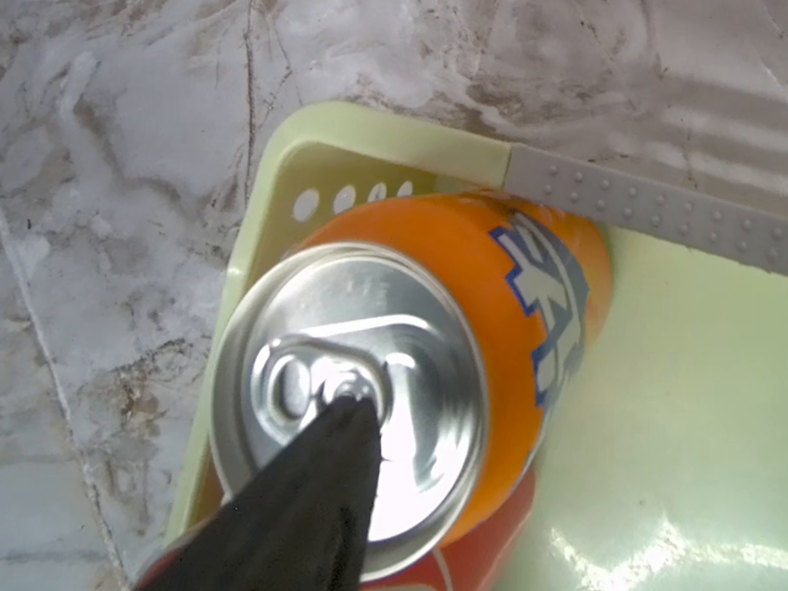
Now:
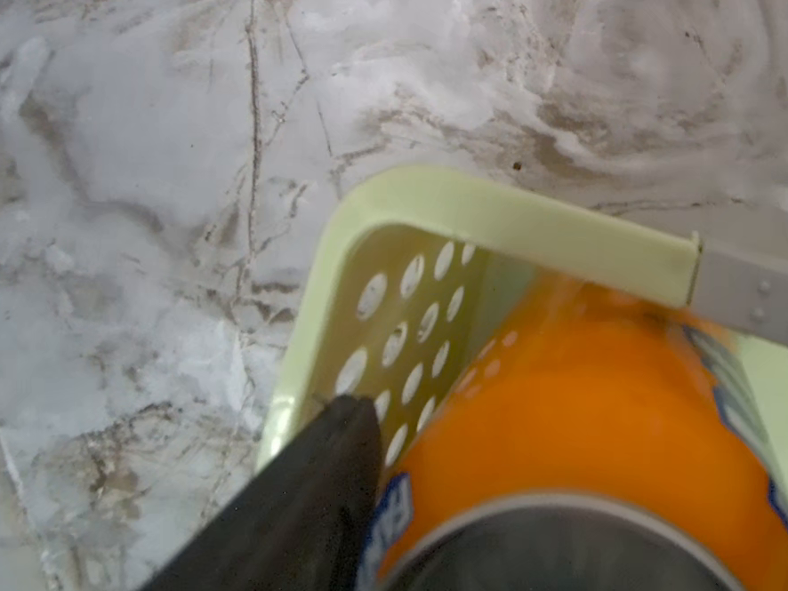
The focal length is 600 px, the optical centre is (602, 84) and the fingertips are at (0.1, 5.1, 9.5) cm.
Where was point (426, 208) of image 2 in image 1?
[335, 129]
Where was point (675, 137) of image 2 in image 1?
[574, 106]
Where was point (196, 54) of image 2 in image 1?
[206, 58]
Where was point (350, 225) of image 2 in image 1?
[281, 146]
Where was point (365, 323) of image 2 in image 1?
[300, 225]
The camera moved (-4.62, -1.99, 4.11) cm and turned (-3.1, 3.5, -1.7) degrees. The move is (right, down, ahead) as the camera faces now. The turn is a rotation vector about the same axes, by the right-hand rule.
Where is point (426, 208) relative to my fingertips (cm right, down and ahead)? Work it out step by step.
Same point in image 1: (335, 129)
Lens distortion: small
With the camera's turn undone = (335, 129) rotated by (3.1, -3.5, 1.7) degrees = (290, 89)
Parallax in x = 290 - 426 = -136 px
Pixels from centre = 290 - 602 = -312 px
Depth = (focal length · move right - pixels from centre · move ahead) / parallax = (600 · (-4.62) - (-312) · 4.11) / (-136) = (-2772 - (-1282.32)) / (-136) = -1489.68 / (-136) = 11.0 cm
Right of the camera ≈ -3.2 cm
Down from the camera ≈ 2.1 cm
From the fingertips = (right, down, depth) - fingertips = (-3.2, 2.1, 11.0) - (0.1, 5.1, 9.5) = (-3.3, -3.0, 1.5) cm
Between the fingers? no
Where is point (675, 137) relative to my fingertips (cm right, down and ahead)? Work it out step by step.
Same point in image 1: (574, 106)
Lens distortion: small
With the camera's turn undone = (574, 106) rotated by (3.1, -3.5, 1.7) degrees = (537, 72)
Parallax in x = 537 - 675 = -138 px
Pixels from centre = 537 - 602 = -65 px
Depth = (focal length · move right - pixels from centre · move ahead) / parallax = (600 · (-4.62) - (-65) · 4.11) / (-138) = (-2772 - (-267.15)) / (-138) = -2504.85 / (-138) = 18.2 cm
Right of the camera = (x - centre x) · depth / focal length = (675 - 602) · 18.2 / 600 = 2.2 cm
Down from the camera = (y - centre y) · depth / focal length = (137 - 84) · 18.2 / 600 = 1.6 cm
From the fingertips = (right, down, depth) - fingertips = (2.2, 1.6, 18.2) - (0.1, 5.1, 9.5) = (2.1, -3.5, 8.7) cm
Between the fingers? no
